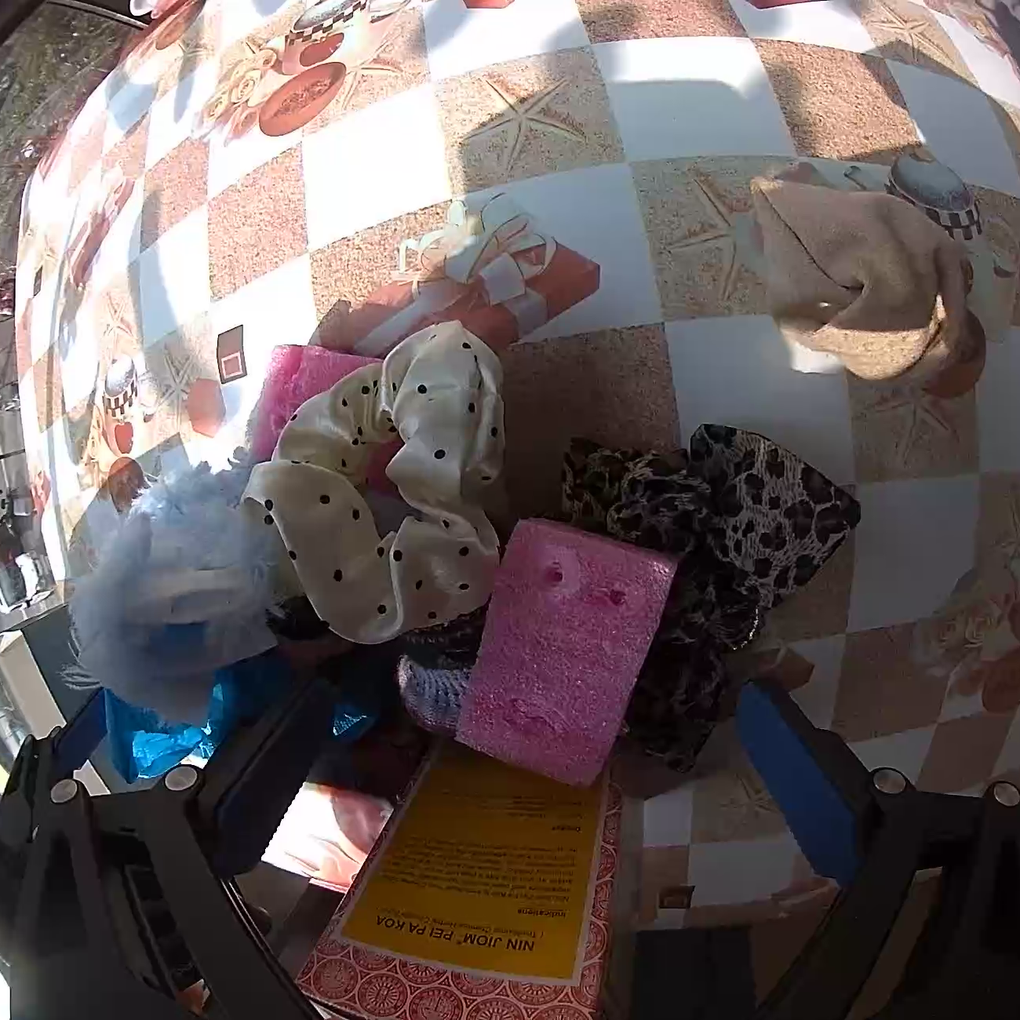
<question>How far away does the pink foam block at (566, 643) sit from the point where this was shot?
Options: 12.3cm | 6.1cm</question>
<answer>12.3cm</answer>
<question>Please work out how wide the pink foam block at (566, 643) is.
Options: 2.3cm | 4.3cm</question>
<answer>4.3cm</answer>
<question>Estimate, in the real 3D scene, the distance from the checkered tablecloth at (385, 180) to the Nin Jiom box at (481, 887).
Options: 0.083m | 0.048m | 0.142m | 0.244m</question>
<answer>0.244m</answer>
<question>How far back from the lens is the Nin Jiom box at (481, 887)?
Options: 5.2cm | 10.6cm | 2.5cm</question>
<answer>10.6cm</answer>
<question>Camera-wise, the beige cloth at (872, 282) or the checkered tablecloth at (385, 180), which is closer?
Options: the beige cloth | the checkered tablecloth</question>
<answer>the beige cloth</answer>
